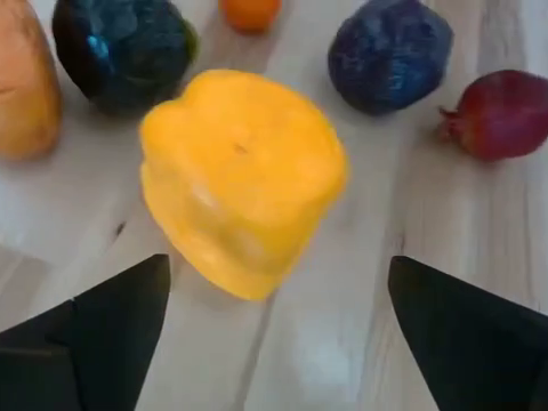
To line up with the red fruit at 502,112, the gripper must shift right.
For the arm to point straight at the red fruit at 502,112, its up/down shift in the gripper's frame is 4 cm up.
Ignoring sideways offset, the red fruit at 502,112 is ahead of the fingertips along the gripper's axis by 9 cm.
